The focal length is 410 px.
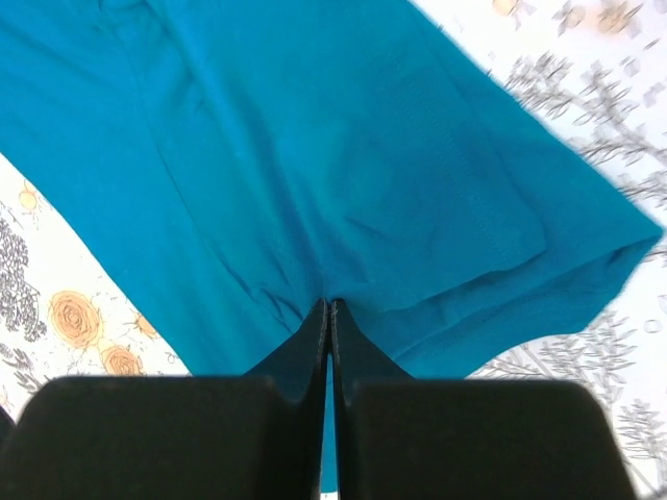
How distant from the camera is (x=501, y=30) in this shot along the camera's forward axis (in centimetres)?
16.8

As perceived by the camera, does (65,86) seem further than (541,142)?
Yes

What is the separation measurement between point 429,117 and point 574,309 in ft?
0.36

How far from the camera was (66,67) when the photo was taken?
0.690 ft

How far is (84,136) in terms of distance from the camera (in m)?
0.22

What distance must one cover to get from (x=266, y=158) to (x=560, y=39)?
0.13 meters

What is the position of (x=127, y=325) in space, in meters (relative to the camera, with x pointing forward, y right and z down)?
(0.250, -0.127, 0.044)

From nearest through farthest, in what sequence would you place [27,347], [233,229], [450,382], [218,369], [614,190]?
[450,382]
[614,190]
[233,229]
[218,369]
[27,347]

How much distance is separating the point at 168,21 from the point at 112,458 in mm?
202

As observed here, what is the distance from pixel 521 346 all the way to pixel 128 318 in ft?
0.73

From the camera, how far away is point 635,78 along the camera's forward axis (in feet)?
0.53

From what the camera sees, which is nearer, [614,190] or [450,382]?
[450,382]

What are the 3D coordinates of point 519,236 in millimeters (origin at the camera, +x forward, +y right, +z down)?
(168, 76, -7)

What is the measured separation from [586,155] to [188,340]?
0.720 feet

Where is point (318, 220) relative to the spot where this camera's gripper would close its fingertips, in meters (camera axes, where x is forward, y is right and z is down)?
(0.034, -0.006, -0.034)

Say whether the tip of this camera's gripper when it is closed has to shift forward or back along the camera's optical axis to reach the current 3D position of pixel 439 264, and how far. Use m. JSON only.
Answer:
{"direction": "forward", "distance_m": 0.029}

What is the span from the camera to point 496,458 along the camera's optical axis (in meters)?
0.03

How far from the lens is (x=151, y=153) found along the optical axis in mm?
211

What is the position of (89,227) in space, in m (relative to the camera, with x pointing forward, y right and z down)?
(0.231, -0.139, -0.015)

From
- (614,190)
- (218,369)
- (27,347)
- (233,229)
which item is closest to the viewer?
(614,190)

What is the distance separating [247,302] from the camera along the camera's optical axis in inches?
8.54

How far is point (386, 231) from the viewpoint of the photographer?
0.589ft

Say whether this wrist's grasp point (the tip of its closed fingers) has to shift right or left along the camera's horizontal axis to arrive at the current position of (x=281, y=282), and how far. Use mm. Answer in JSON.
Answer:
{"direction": "left", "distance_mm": 25}

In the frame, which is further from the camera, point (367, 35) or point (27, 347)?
point (27, 347)

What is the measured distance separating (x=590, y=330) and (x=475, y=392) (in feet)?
0.63

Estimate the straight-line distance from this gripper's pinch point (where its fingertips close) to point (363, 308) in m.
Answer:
0.04

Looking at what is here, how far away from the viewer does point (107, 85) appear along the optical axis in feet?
0.68
